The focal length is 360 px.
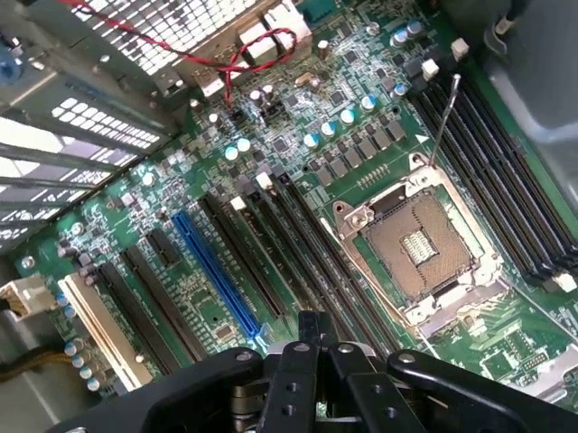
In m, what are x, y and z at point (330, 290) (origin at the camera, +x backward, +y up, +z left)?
(-0.225, -0.045, -0.026)

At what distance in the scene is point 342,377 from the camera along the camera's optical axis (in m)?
0.094

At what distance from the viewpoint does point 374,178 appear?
0.730 feet

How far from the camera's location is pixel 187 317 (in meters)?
0.233

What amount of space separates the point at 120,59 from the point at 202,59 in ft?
0.166

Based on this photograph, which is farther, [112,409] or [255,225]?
[255,225]

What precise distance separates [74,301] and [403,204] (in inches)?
8.41

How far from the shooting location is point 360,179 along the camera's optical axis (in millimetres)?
223

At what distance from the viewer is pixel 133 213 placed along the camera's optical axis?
232mm

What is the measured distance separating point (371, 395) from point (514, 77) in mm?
205

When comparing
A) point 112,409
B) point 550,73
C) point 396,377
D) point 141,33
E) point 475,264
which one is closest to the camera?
point 112,409

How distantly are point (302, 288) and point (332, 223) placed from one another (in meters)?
0.045

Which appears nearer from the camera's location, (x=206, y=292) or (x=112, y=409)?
(x=112, y=409)

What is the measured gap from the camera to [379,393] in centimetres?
8.2

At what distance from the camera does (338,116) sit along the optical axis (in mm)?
222

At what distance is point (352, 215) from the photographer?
0.218m

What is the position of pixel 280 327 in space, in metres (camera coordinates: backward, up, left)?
(-0.230, -0.069, 0.005)
